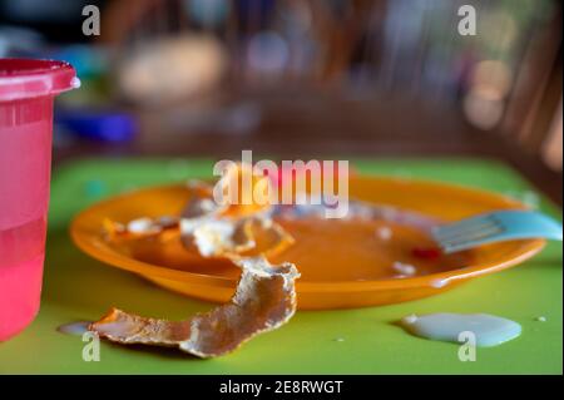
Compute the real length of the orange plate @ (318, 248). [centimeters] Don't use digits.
Nineteen centimetres.
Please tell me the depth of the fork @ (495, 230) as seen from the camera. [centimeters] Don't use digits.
Forty-nine centimetres.
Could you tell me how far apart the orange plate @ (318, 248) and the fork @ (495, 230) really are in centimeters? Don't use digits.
Eight centimetres.
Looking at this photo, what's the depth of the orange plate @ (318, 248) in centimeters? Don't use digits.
Fifty-one centimetres.
